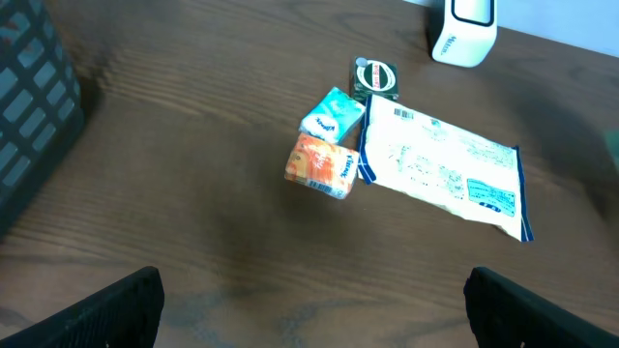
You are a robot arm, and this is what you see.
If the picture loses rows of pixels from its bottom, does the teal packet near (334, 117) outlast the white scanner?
no
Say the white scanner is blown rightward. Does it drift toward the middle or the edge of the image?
the edge
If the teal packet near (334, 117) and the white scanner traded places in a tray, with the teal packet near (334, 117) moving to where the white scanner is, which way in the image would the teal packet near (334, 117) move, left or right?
right
